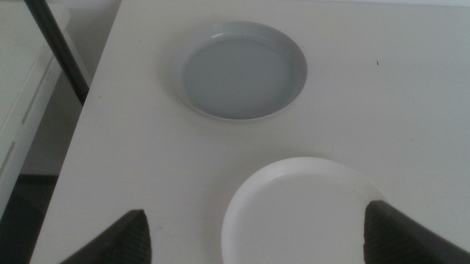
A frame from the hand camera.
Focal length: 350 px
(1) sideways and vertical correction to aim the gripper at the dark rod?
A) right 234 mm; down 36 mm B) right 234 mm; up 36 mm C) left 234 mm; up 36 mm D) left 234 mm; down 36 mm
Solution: C
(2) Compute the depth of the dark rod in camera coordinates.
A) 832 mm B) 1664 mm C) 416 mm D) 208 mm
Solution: C
